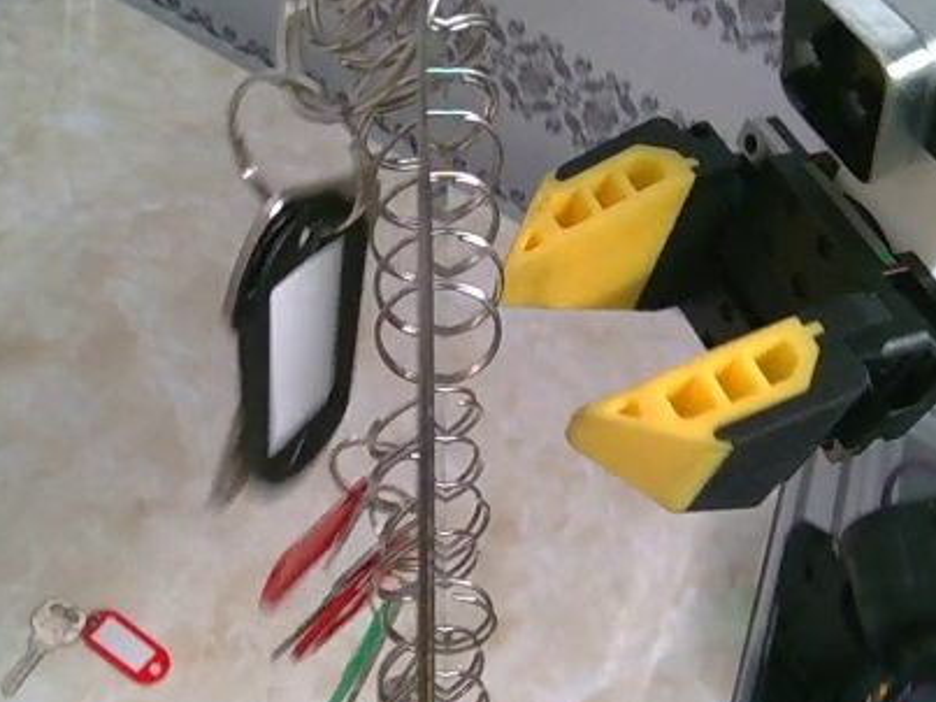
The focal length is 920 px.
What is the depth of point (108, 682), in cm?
45.4
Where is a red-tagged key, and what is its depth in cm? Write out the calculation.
Position in the image: (112, 635)
Edge pixels: (89, 619), (163, 674)
Size in pixels = √((163 - 89)² + (674 - 619)²) = 92 px
Actual size ≈ 4.8 cm
Depth = focal length × actual size / size in pixels = 920 × 4.8 / 92 = 48.0 cm
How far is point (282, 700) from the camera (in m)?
0.475
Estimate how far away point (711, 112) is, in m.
0.693
